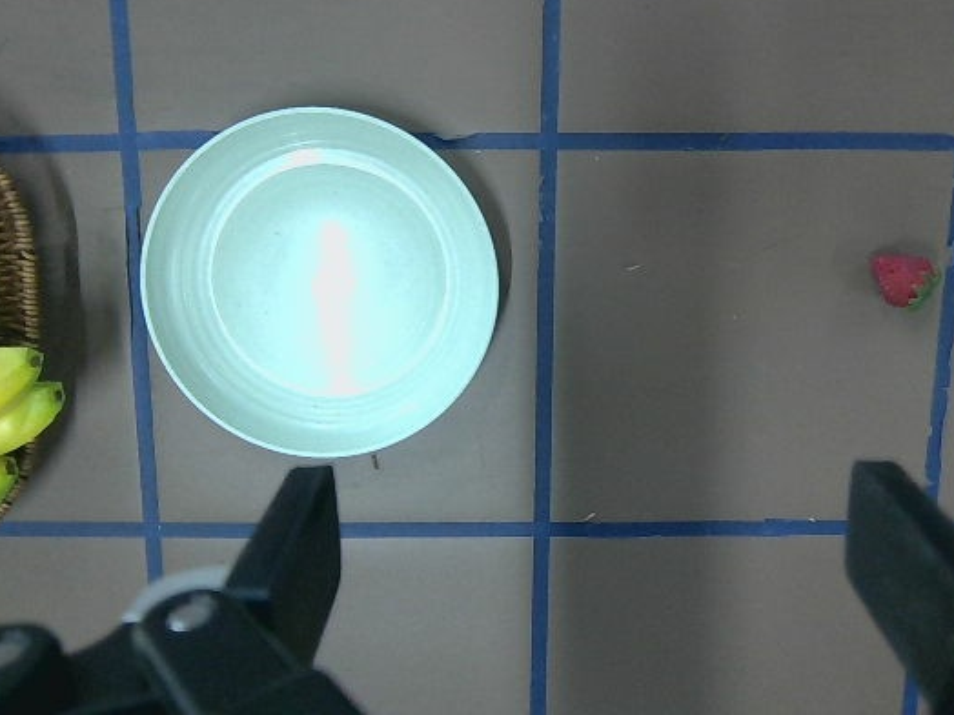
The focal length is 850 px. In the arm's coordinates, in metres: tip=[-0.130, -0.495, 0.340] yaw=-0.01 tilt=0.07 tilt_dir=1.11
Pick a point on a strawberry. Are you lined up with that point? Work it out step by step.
Strawberry: at (905, 277)
Spot straight below the gripper: (545, 259)
Offset right in the image ≈ 0.201 m
Offset up in the image ≈ -0.011 m
Image right, in the arm's axes = (cos(yaw), sin(yaw)) = (cos(-0.01), sin(-0.01)) = (1.000, -0.010)
Image up, in the arm's axes = (-sin(yaw), cos(yaw)) = (0.010, 1.000)
Move = offset right × image right + offset up × image up = 0.201 × (1.000, -0.010) + (-0.011) × (0.010, 1.000) = (0.201, -0.013) m
Target = tip + move = (-0.130, -0.495) + (0.201, -0.013) = (0.071, -0.508) m
Length of the move = √(0.201² + (-0.013)²) = 0.201 m
Lined up (within 0.02 m)? 0.201 ≥ 0.02, so no
